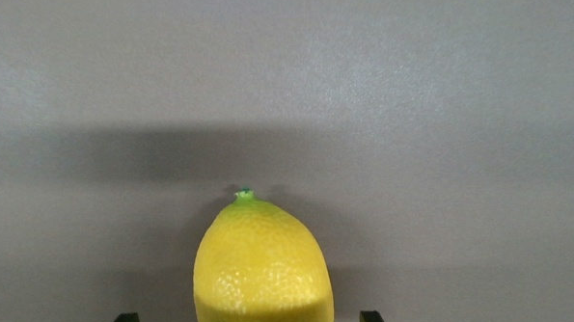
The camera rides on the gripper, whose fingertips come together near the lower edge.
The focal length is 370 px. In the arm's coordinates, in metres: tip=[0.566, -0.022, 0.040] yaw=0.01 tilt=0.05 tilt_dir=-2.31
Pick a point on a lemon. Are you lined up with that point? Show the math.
Lemon: at (263, 295)
Spot straight below the gripper: (250, 317)
Gap right in the image ≈ 0.007 m
Gap up in the image ≈ 0.020 m
Image right, in the arm's axes = (cos(yaw), sin(yaw)) = (cos(0.01), sin(0.01)) = (1.000, 0.010)
Image up, in the arm's axes = (-sin(yaw), cos(yaw)) = (-0.010, 1.000)
Move = gap right × image right + gap up × image up = 0.007 × (1.000, 0.010) + 0.020 × (-0.010, 1.000) = (0.007, 0.020) m
Goal = tip + move = (0.566, -0.022) + (0.007, 0.020) = (0.573, -0.002) m
Distance to move = √(0.007² + 0.020²) = 0.021 m
Lined up (within 0.02 m)? 0.021 ≥ 0.02, so no
